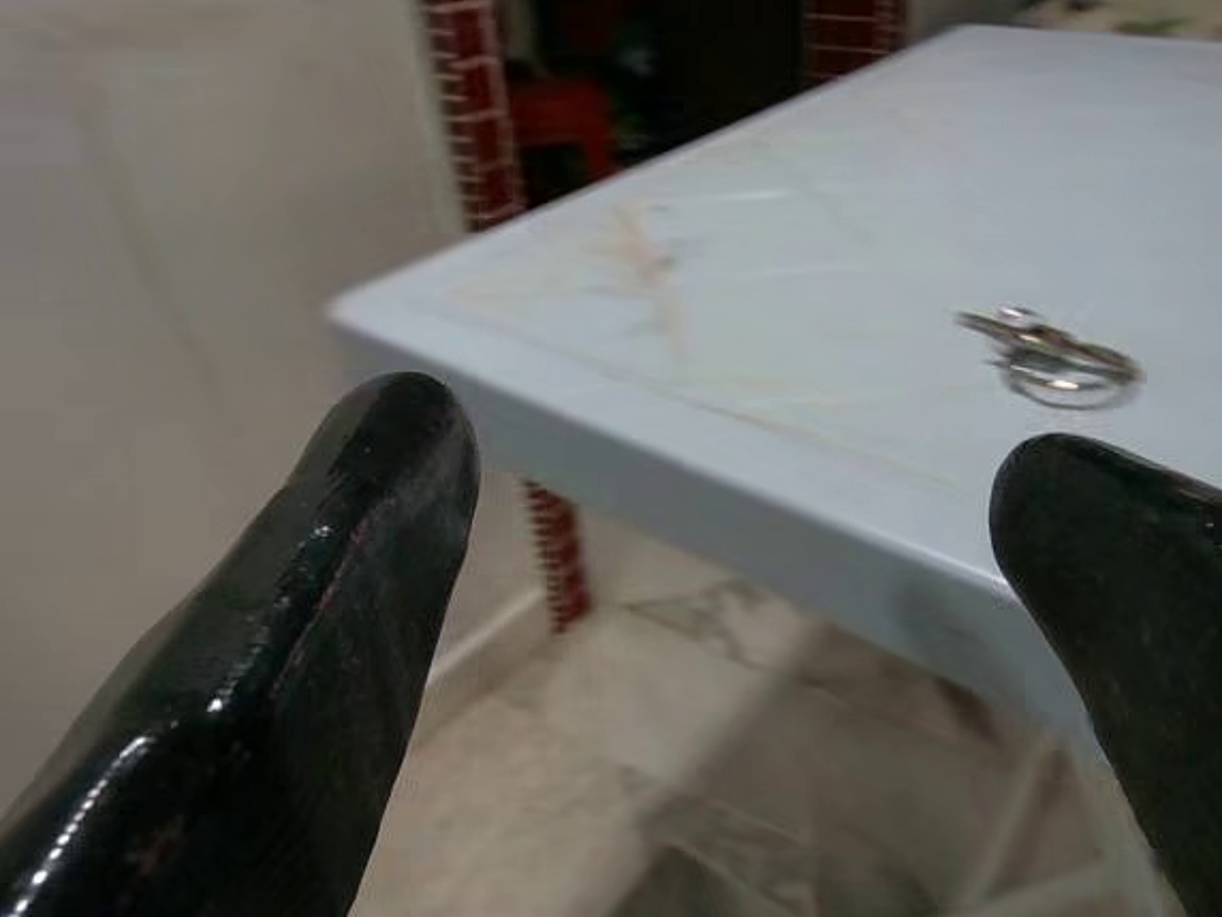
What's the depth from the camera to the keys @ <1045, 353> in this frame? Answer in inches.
Looks like 12.5 in.
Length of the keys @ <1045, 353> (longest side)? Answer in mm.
Best guess, 71 mm.
